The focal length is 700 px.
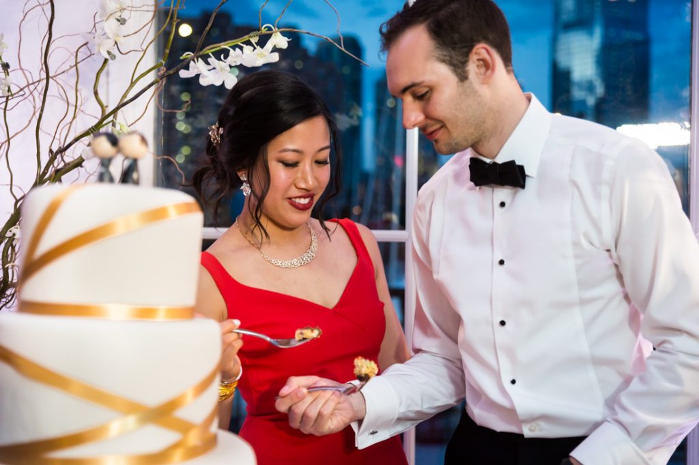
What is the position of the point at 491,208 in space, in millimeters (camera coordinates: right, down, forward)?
(346, -57, 1709)

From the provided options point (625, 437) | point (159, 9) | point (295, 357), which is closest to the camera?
point (625, 437)

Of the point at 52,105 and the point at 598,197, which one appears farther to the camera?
the point at 52,105

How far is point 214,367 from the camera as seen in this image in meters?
1.01

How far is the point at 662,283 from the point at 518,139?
462 mm

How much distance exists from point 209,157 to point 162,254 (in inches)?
54.9

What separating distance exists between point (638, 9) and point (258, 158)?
1618 millimetres

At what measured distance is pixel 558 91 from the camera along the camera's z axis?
2.72 m

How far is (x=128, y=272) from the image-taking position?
930 mm

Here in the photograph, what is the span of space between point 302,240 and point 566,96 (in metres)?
1.23

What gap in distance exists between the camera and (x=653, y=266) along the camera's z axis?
145 centimetres

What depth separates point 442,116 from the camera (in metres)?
1.63

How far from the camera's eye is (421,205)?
6.28 ft

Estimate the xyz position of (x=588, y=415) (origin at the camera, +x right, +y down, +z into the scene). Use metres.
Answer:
(0.53, 0.40, 1.55)

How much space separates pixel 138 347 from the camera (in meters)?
0.91

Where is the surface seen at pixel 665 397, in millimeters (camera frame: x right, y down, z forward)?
(655, 341, 1454)

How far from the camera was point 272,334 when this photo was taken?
2.04 meters

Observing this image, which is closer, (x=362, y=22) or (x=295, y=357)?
(x=295, y=357)

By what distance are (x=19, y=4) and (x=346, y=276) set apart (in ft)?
4.68

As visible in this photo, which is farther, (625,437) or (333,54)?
(333,54)

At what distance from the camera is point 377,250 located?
2.41 meters

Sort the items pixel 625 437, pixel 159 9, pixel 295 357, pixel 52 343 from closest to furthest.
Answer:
pixel 52 343
pixel 625 437
pixel 295 357
pixel 159 9

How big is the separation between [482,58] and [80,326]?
113 cm
